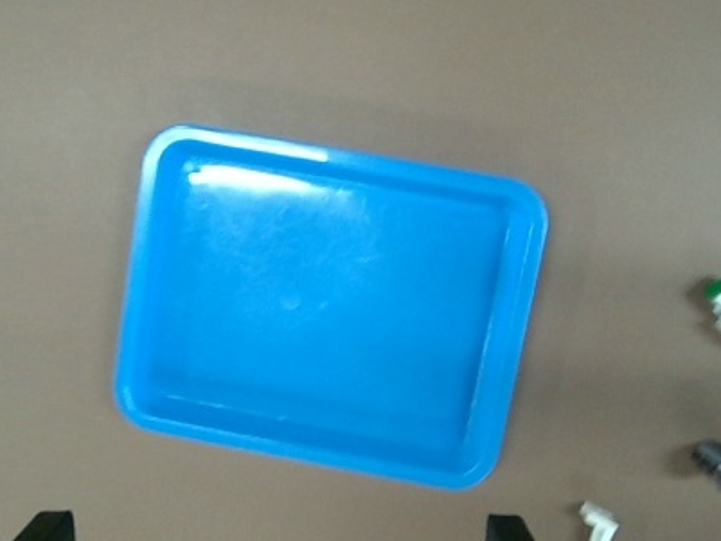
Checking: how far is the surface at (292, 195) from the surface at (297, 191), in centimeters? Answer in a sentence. The vector from the surface at (292, 195) to the surface at (297, 191) has a length of 0.6 cm.
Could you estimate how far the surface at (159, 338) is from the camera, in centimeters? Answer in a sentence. Relative to the camera, the surface at (159, 338) sits at a depth of 60.9 cm.
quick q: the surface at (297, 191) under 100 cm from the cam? yep
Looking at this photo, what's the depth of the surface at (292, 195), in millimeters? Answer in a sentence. Along the camera's viewing axis, the surface at (292, 195) is 595 mm out.
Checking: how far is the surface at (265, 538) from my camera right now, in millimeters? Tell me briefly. The depth of the surface at (265, 538) is 627 mm.
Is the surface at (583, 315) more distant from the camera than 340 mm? yep
